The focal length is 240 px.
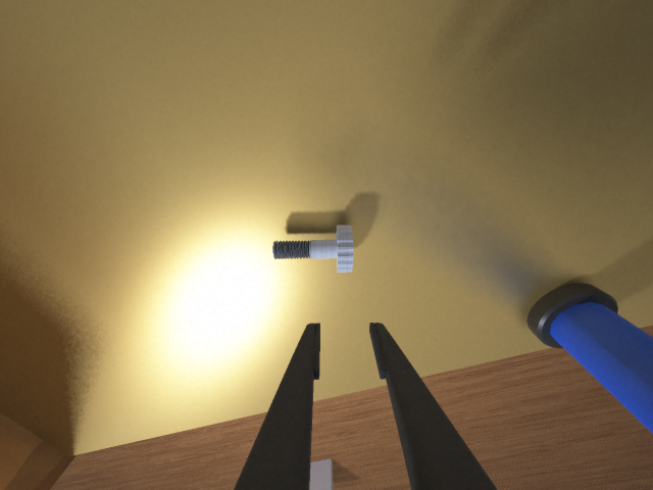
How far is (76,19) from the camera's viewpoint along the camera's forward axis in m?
0.192

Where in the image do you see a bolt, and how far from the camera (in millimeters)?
(320, 249), 241 millimeters

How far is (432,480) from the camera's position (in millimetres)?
62

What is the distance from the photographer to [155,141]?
230mm

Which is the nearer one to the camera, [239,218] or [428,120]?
[428,120]

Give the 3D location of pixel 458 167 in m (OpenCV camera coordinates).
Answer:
(0.129, -0.075, 0.238)

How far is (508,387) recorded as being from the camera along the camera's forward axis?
5.536 ft

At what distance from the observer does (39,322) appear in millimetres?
327

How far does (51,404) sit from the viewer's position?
1.327 ft

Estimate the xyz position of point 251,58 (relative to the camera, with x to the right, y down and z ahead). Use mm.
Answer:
(-62, -154, 202)

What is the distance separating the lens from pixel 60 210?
0.853 ft

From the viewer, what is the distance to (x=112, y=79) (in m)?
0.209

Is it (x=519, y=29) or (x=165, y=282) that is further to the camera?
(x=165, y=282)

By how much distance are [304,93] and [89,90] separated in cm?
18.7

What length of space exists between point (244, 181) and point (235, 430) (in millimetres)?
2363

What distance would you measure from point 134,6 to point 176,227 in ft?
0.599

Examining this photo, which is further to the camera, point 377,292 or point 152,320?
point 152,320

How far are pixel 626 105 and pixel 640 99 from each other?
0.033ft
